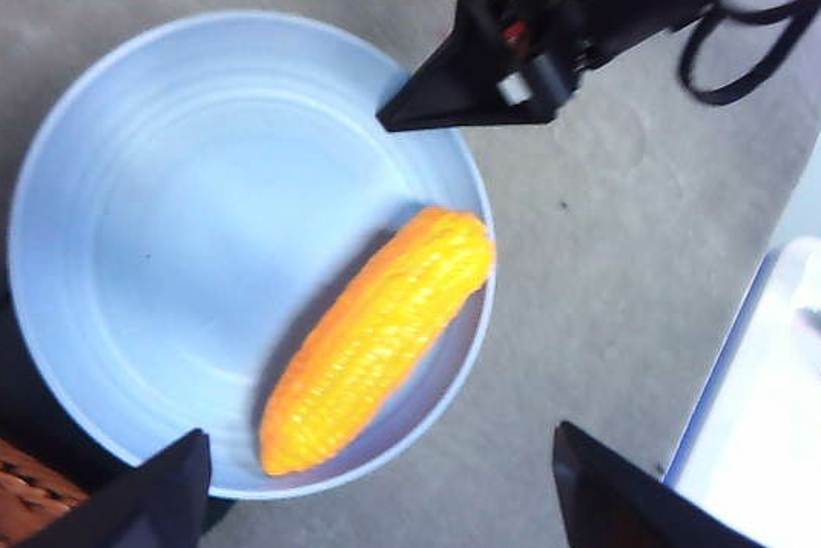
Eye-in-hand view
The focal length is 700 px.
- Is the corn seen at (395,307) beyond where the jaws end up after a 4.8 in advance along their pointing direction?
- yes
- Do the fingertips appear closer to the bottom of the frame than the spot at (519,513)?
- No.
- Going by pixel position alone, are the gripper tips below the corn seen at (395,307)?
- Yes.
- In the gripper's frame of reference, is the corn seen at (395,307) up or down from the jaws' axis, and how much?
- Shift 6 cm down.
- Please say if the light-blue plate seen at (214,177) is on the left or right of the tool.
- Left!
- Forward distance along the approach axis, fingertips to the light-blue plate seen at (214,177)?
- 25 cm in the pointing direction.
